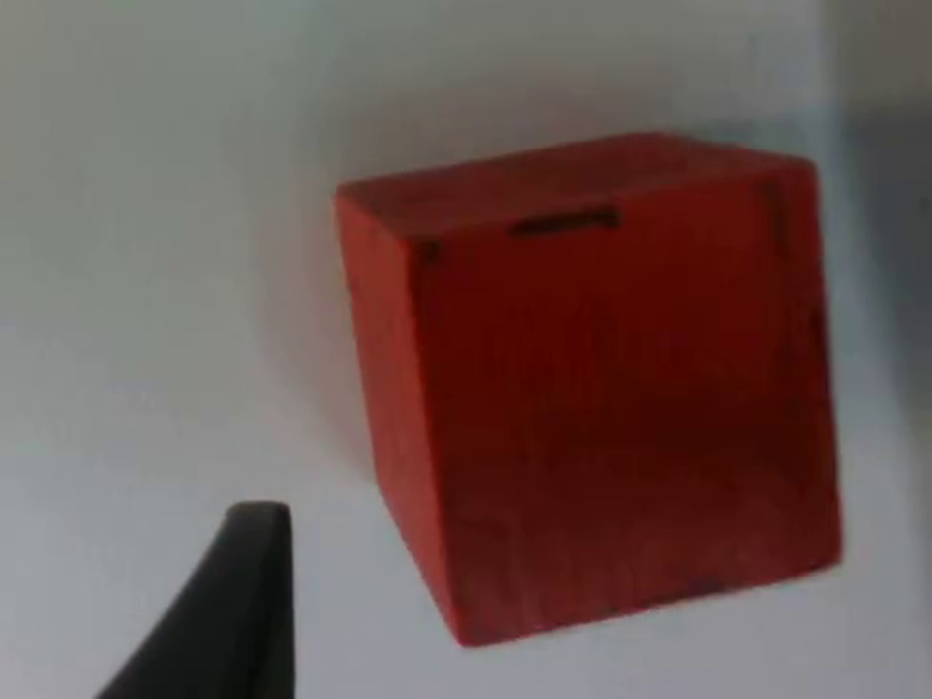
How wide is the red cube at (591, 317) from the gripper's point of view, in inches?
2.4 in
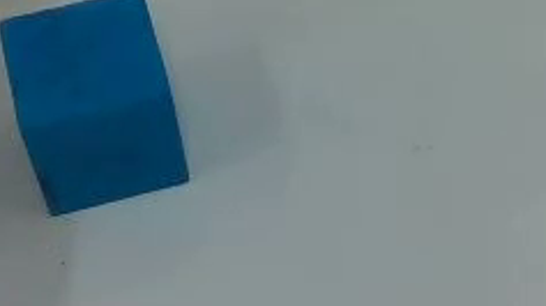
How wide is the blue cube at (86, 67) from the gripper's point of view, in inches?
1.9 in
